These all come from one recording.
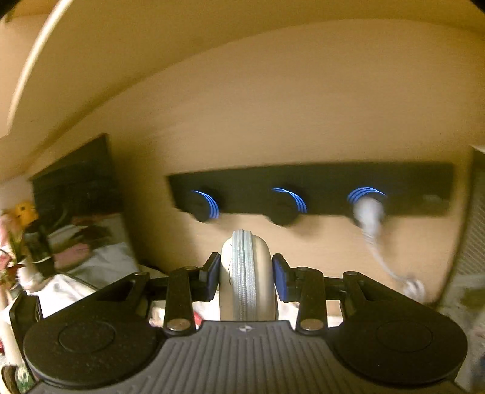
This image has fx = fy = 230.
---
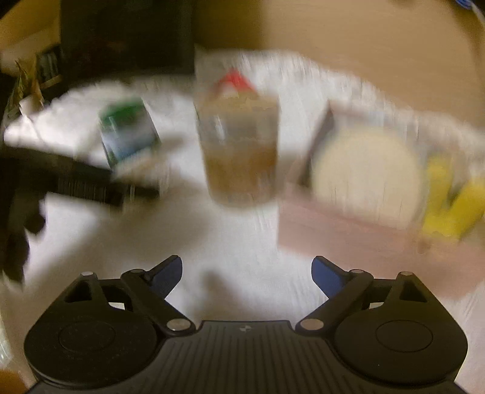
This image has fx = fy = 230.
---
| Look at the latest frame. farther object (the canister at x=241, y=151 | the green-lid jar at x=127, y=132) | The green-lid jar. |
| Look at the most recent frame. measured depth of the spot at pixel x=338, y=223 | 13.7 cm. |
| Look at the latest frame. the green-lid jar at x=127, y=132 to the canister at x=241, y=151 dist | 17.4 cm. |
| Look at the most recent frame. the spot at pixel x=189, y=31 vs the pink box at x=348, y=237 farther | The spot at pixel x=189, y=31. |
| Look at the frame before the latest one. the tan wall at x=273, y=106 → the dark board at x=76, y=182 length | 43.3 cm. |
